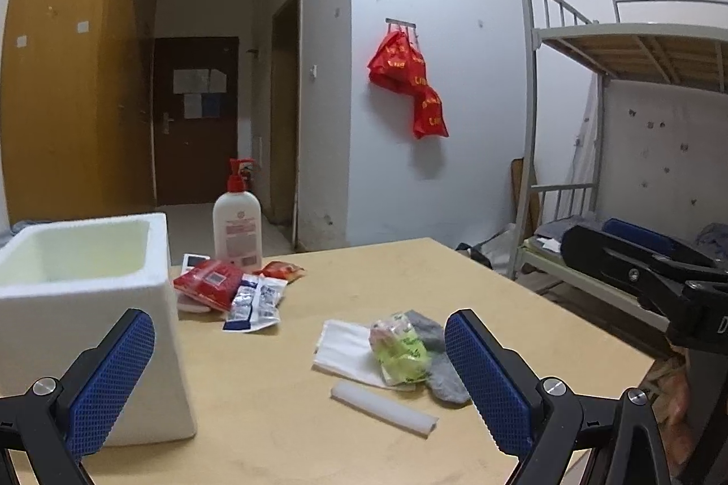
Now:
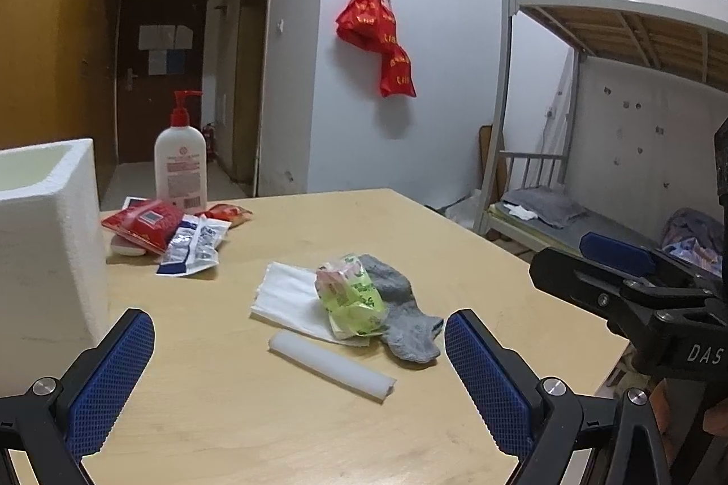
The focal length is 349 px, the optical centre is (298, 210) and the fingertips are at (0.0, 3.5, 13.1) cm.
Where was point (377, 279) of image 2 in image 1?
[422, 332]
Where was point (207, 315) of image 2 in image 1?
[273, 367]
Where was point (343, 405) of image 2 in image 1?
[393, 440]
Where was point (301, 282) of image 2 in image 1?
[356, 337]
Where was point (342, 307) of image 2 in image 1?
[393, 358]
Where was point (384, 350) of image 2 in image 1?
[428, 393]
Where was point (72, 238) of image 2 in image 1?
[172, 320]
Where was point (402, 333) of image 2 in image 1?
[443, 378]
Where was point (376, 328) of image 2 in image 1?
[421, 375]
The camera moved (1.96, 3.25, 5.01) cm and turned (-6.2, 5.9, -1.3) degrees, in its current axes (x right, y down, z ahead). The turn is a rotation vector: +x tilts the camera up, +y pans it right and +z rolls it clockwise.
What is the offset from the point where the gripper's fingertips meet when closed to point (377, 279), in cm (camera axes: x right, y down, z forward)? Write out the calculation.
In image 1: (422, 332)
Lens distortion: too large to triangulate
Depth ≈ 33.9 cm
Right of the camera ≈ 8.0 cm
Down from the camera ≈ 6.9 cm
From the fingertips = (right, down, depth) − fingertips = (8.0, 6.9, 33.9) − (0.0, 3.5, 13.1) = (8.0, 3.4, 20.8) cm
Would the fingertips close on that exact spot? no
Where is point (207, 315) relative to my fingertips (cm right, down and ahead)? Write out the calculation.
In image 1: (273, 367)
Lens distortion: too large to triangulate
Depth ≈ 32.2 cm
Right of the camera ≈ -8.9 cm
Down from the camera ≈ 10.2 cm
From the fingertips = (right, down, depth) − fingertips = (-8.9, 10.2, 32.2) − (0.0, 3.5, 13.1) = (-8.9, 6.7, 19.1) cm
Would the fingertips close on that exact spot? no
